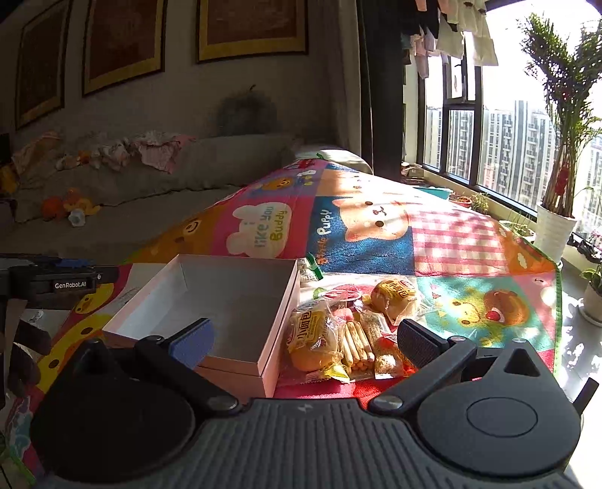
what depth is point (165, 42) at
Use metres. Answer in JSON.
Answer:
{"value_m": 1.23}
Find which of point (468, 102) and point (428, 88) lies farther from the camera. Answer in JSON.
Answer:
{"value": "point (428, 88)"}
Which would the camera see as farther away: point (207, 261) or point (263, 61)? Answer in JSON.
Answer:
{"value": "point (263, 61)"}
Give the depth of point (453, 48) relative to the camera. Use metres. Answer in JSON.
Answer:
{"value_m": 1.55}
